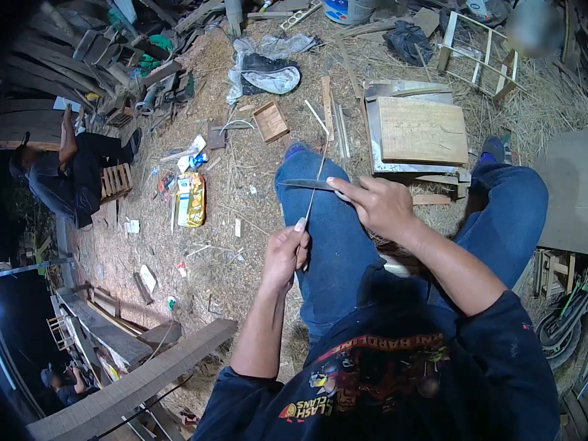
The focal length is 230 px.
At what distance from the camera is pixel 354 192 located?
1.158 ft

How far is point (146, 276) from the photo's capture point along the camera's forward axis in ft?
4.221

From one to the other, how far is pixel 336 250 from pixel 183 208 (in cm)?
98.0

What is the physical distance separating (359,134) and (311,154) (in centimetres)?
51.2

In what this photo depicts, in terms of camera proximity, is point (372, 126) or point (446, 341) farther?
point (372, 126)

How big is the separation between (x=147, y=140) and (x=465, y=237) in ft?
5.494

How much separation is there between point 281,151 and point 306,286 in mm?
656

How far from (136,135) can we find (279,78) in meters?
1.144

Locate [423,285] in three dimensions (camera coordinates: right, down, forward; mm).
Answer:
(283, 142, 423)

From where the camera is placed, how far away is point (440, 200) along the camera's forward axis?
2.351ft

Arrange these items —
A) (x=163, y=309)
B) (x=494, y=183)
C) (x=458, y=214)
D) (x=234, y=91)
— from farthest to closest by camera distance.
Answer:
(x=163, y=309), (x=234, y=91), (x=458, y=214), (x=494, y=183)

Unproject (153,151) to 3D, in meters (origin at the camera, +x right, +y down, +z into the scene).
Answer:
(-0.898, -0.441, 1.188)

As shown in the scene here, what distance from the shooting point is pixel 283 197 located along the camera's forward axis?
42.8 cm

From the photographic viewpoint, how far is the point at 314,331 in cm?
47.4

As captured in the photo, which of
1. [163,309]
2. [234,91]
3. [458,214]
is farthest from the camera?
[163,309]

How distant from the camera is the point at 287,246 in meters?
0.359

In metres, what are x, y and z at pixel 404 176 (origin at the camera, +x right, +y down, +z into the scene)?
(0.378, -0.154, 0.704)

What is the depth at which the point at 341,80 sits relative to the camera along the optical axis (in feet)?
2.674

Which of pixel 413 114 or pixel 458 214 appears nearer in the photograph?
pixel 413 114

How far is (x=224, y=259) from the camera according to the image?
1041mm

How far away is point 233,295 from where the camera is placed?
1020 millimetres

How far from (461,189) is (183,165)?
129.6 centimetres

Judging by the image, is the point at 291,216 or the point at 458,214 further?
the point at 458,214
